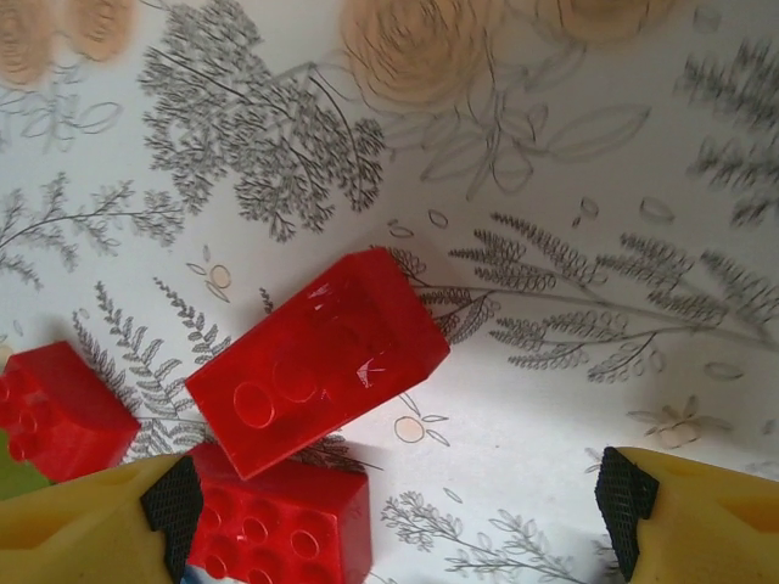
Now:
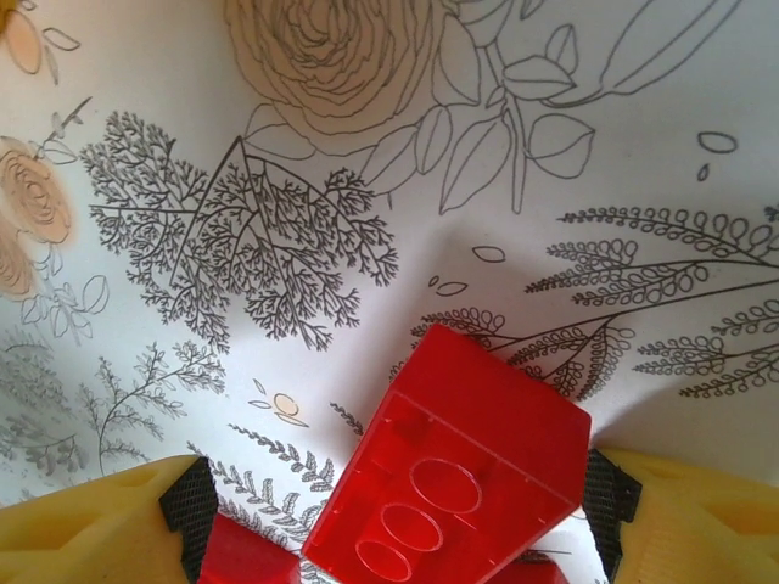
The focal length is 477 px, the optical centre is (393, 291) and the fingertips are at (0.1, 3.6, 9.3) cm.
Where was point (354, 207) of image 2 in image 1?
[366, 148]
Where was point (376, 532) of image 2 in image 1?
[262, 378]
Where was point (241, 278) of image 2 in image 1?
[248, 160]
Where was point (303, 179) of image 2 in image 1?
[341, 113]
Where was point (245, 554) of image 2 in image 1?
[87, 410]
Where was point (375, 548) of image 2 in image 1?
[252, 393]
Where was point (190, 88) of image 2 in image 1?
[296, 13]
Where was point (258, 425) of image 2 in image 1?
[183, 287]
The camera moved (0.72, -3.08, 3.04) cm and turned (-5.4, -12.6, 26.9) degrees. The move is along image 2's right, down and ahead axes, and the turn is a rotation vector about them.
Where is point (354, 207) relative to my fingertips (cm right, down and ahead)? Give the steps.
Match in image 1: (366, 148)
Lens distortion: small
Without the rotation = (366, 148) rotated by (5.4, 12.6, -26.9) degrees = (394, 104)
Disparity in y = 104 − 207 = -103 px
Pixels from centre = 104 − 291 = -187 px
Depth = (focal length × move down − pixels from centre × move ahead) ÷ disparity = (477 × (-3.08) − (-187) × 3.04) ÷ (-103) = (-1469.16 − (-568.48)) ÷ (-103) = -900.68 ÷ (-103) = 8.7 cm
Right of the camera = (x − centre x) × depth ÷ focal length = (354 − 393) × 8.7 ÷ 477 = -0.7 cm
Down from the camera = (y − centre y) × depth ÷ focal length = (207 − 291) × 8.7 ÷ 477 = -1.5 cm
From the fingertips = (right, down, depth) − fingertips = (-0.7, -1.5, 8.7) − (0.1, 3.6, 9.3) = (-0.8, -5.1, -0.6) cm
Between the fingers? no
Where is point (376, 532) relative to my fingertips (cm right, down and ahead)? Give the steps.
Match in image 1: (262, 378)
Lens distortion: small
Without the rotation = (262, 378) rotated by (5.4, 12.6, -26.9) degrees = (408, 356)
Disparity in y = 356 − 532 = -176 px
Pixels from centre = 356 − 291 = 65 px
Depth = (focal length × move down − pixels from centre × move ahead) ÷ disparity = (477 × (-3.08) − 65 × 3.04) ÷ (-176) = (-1469.16 − 197.6) ÷ (-176) = -1666.76 ÷ (-176) = 9.5 cm
Right of the camera = (x − centre x) × depth ÷ focal length = (376 − 393) × 9.5 ÷ 477 = -0.3 cm
Down from the camera = (y − centre y) × depth ÷ focal length = (532 − 291) × 9.5 ÷ 477 = 4.8 cm
From the fingertips = (right, down, depth) − fingertips = (-0.3, 4.8, 9.5) − (0.1, 3.6, 9.3) = (-0.4, 1.2, 0.2) cm
Between the fingers? maybe
